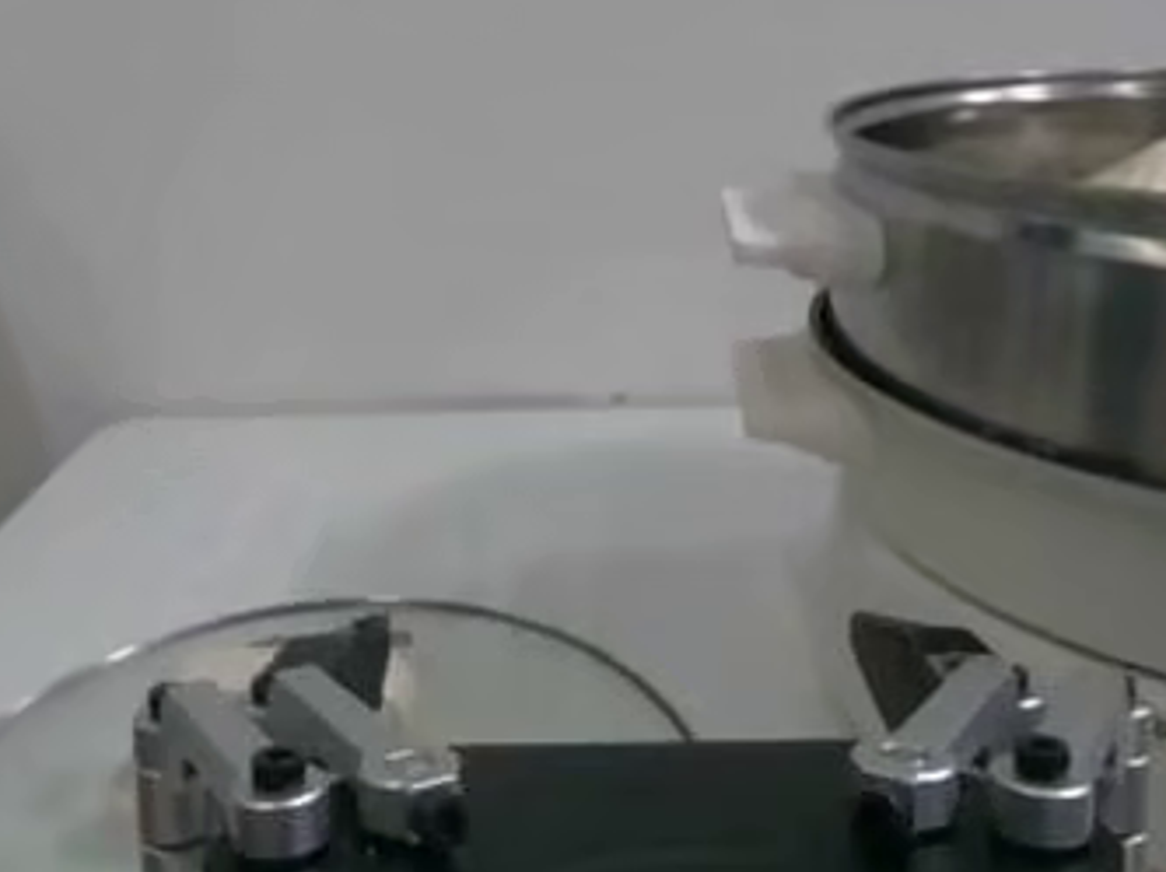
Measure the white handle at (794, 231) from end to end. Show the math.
Real size ≈ 4.7 cm
Edges: (726, 231), (880, 231)
Size in the image = 880 - 726 = 154 px
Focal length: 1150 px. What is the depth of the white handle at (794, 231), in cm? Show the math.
Depth = focal length · real size / size in the image = 1150 · 4.7 / 154 = 35.1 cm
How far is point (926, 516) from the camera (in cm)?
35.2
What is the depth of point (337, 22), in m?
0.650
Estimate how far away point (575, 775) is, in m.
0.174
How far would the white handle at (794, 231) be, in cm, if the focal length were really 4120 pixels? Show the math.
Depth = focal length · real size / size in the image = 4120 · 4.7 / 154 = 125.7 cm
